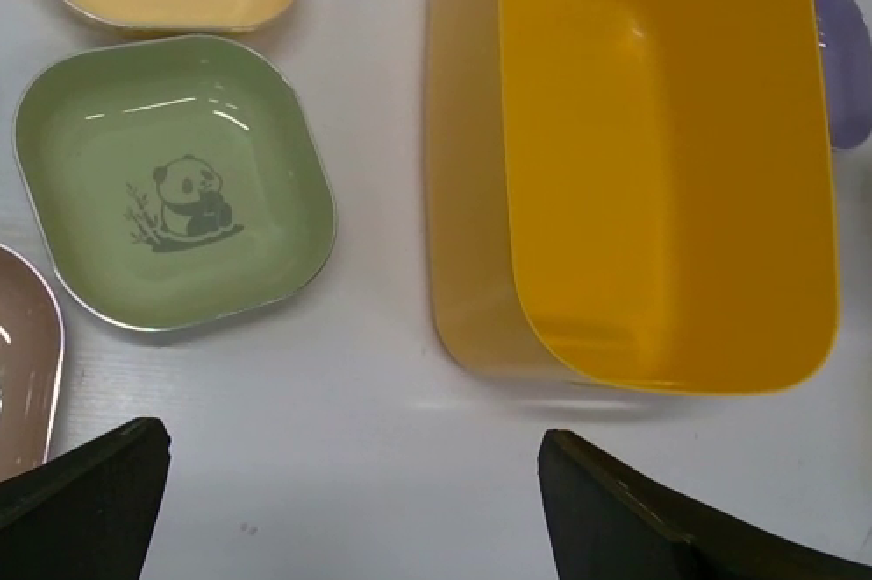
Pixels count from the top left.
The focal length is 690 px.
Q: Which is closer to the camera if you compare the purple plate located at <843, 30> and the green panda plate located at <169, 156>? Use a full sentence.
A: Of the purple plate located at <843, 30> and the green panda plate located at <169, 156>, nearest the camera position is the green panda plate.
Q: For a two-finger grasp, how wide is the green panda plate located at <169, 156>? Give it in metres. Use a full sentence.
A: The span of the green panda plate located at <169, 156> from edge to edge is 0.143m.
